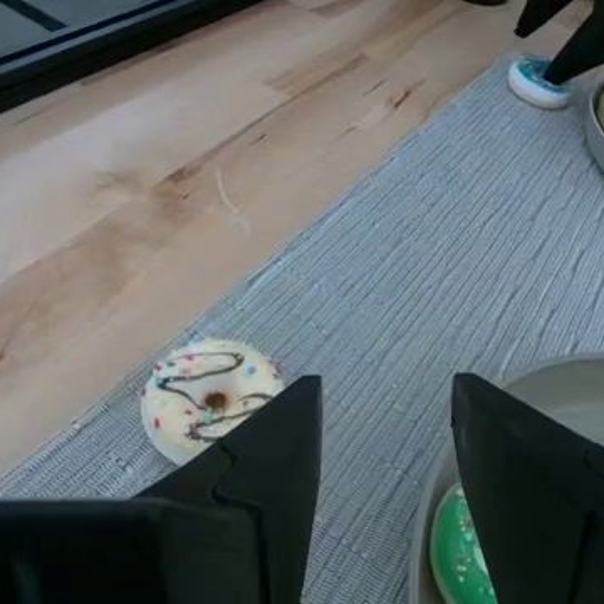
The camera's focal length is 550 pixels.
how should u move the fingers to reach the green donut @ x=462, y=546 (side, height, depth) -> Go 0.025 m to the right, 0.064 m down and 0.029 m forward.
